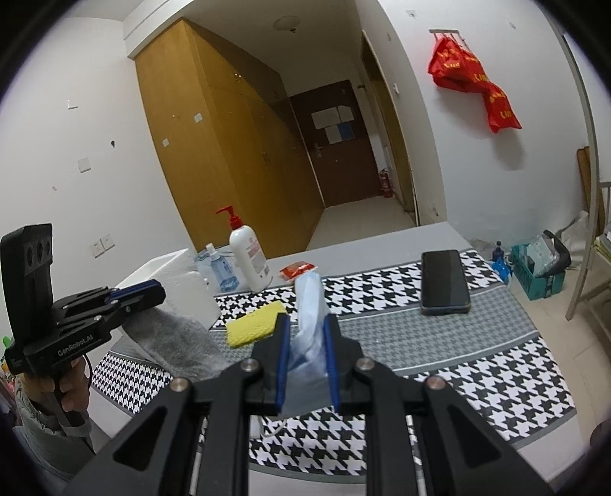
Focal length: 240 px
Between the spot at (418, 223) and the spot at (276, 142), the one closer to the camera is the spot at (418, 223).
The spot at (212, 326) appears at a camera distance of 44.4 cm.
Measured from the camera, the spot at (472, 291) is 29.0 cm away.
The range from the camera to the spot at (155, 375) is 34.0 cm.
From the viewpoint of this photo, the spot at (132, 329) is 15.9 cm away.
